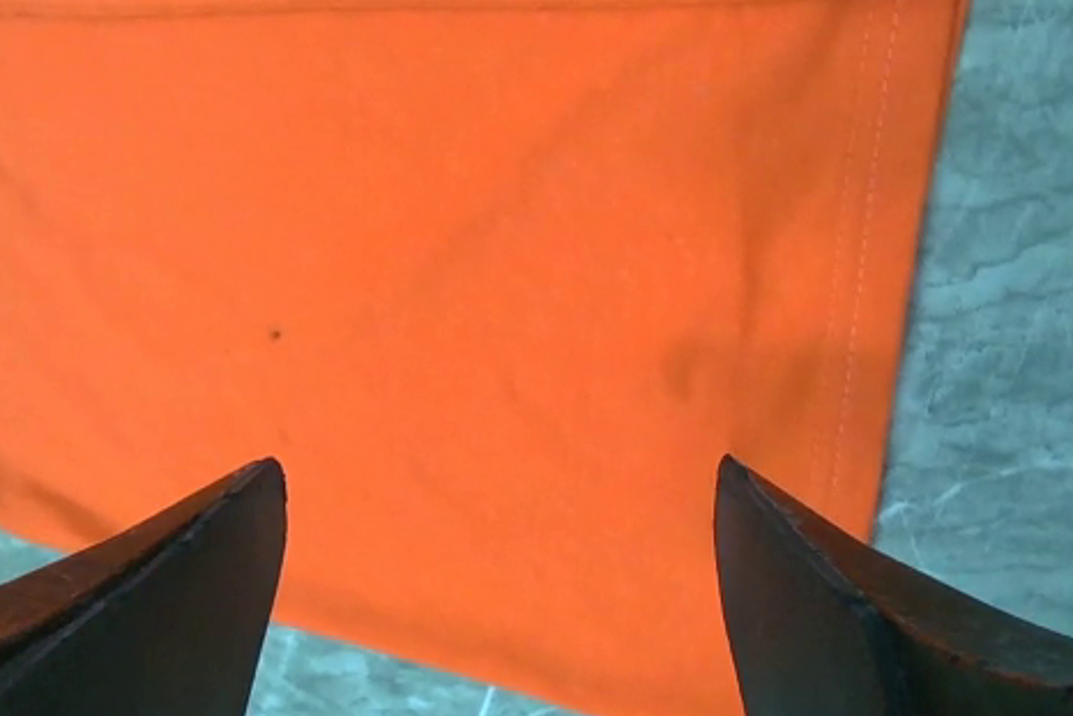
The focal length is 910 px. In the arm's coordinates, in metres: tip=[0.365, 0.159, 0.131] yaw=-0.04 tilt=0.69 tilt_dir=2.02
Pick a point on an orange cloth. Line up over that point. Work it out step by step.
Orange cloth: pixel (466, 171)
Going straight down, the gripper lands at: (665, 333)
Error right in the image ≈ -0.060 m
Error up in the image ≈ 0.044 m
Image right, in the arm's axes = (cos(yaw), sin(yaw)) = (cos(-0.04), sin(-0.04)) = (0.999, -0.040)
Image up, in the arm's axes = (-sin(yaw), cos(yaw)) = (0.040, 0.999)
Move = error right · image right + error up · image up = -0.060 · (0.999, -0.040) + 0.044 · (0.040, 0.999) = (-0.058, 0.046) m
Goal = tip + move = (0.365, 0.159) + (-0.058, 0.046) = (0.307, 0.205) m
Distance to move = √((-0.058)² + 0.046²) = 0.074 m
Lined up already (within 0.02 m)? 0.074 ≥ 0.02, so no
